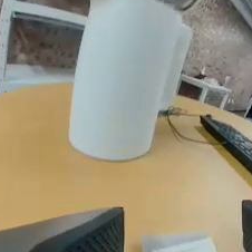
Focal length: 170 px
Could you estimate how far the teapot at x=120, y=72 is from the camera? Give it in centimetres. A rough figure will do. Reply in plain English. 21 cm.
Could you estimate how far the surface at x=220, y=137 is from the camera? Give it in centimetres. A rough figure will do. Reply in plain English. 36 cm.
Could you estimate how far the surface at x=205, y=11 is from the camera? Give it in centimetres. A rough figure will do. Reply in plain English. 206 cm.
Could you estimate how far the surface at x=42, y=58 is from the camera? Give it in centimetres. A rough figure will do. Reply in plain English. 147 cm.
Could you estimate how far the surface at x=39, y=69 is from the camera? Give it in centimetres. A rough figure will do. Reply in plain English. 135 cm.
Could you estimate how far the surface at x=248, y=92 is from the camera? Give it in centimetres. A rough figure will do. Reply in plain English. 424 cm.
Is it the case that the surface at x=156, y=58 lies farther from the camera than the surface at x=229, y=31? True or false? False
